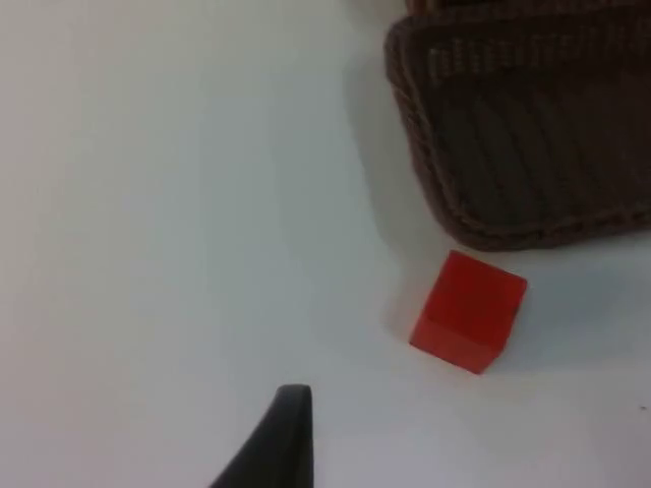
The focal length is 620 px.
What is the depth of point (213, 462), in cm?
35.4
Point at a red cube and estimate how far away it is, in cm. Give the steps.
Pixel: (468, 312)
Edges: (448, 361), (490, 266)
Span in pixels = √((490 − 448)² + (361 − 266)²) = 104 px
Real span ≈ 6.4 cm
Depth = focal length × real span / span in pixels = 620 × 6.4 / 104 = 38.2 cm
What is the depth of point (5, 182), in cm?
43.1
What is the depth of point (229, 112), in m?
0.469
